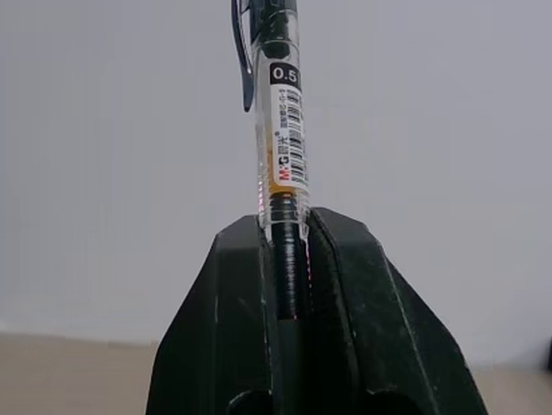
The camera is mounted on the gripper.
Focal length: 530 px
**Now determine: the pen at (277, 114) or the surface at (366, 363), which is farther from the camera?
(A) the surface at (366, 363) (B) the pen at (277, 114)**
B

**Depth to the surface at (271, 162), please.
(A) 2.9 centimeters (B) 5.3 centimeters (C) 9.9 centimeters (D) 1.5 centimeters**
C

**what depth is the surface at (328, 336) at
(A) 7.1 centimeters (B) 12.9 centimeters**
A

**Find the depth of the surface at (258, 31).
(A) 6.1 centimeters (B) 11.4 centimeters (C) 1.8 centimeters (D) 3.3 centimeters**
B

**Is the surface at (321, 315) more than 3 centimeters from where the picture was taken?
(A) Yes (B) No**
A

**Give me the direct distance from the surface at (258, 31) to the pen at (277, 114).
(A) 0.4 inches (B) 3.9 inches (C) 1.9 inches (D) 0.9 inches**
D

